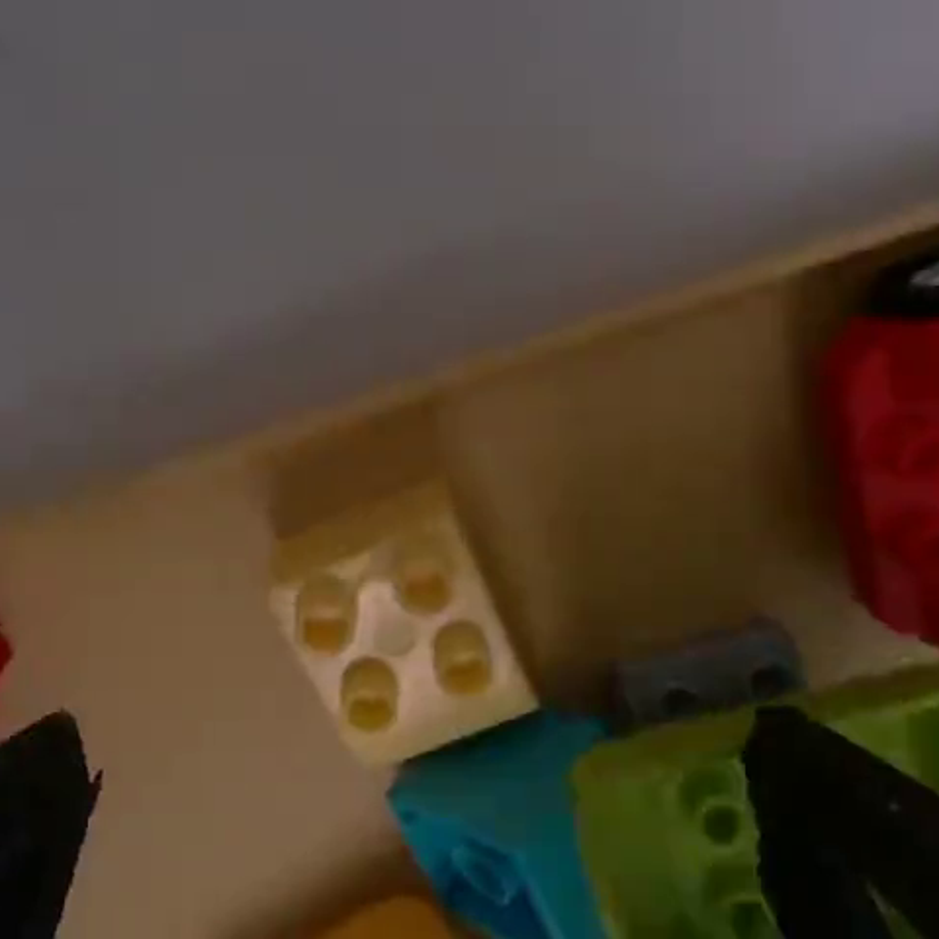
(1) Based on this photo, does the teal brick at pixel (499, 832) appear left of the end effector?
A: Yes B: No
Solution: B
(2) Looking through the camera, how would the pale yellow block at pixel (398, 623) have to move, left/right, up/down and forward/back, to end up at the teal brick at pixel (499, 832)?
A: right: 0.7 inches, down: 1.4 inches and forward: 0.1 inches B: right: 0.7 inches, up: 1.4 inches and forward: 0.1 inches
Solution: A
